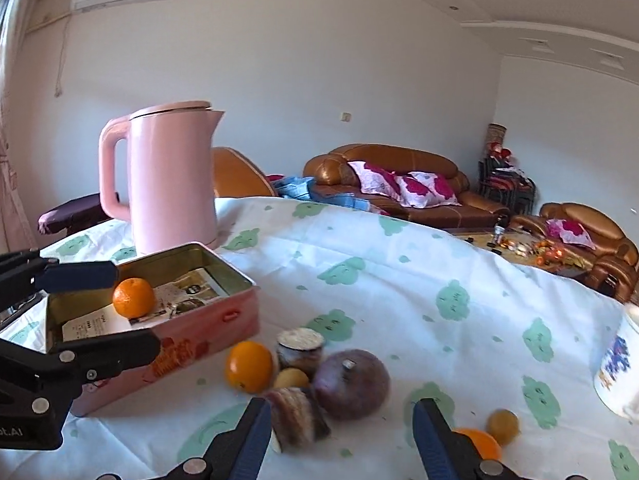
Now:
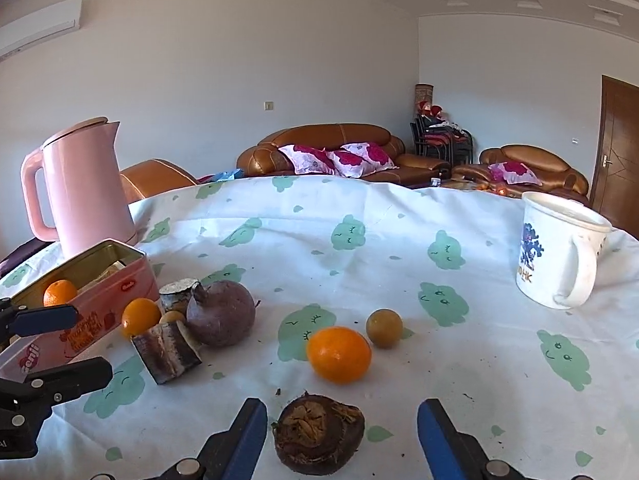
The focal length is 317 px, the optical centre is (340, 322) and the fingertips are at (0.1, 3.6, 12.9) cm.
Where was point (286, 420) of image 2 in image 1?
out of view
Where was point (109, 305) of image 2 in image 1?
[206, 334]
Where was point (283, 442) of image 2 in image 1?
out of view
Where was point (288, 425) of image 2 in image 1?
out of view
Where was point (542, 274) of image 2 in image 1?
[622, 386]
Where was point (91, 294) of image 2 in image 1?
[188, 319]
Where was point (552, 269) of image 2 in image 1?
[631, 384]
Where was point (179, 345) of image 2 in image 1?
[317, 422]
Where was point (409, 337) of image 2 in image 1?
[517, 436]
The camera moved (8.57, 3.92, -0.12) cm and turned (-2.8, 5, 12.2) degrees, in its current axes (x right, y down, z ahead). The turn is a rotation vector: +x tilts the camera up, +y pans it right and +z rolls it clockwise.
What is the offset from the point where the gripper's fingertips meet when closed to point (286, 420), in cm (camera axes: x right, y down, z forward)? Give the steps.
Same point in image 1: out of view, so can't triangulate
Depth by eye ≈ 14.8 cm
Right of the camera ≈ -2.7 cm
Down from the camera ≈ 4.8 cm
Offset = (right, down, depth) - fingertips = (-2.7, 4.8, 14.8) - (0.1, 3.6, 12.9) = (-2.8, 1.2, 1.9) cm
Would the fingertips close on that exact spot? no
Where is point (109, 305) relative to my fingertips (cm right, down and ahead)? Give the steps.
Same point in image 1: (206, 334)
Lens distortion: too large to triangulate
Depth by eye ≈ 23.7 cm
Right of the camera ≈ -21.4 cm
Down from the camera ≈ -1.6 cm
Offset = (right, down, depth) - fingertips = (-21.4, -1.6, 23.7) - (0.1, 3.6, 12.9) = (-21.5, -5.2, 10.8) cm
Would the fingertips close on that exact spot? no
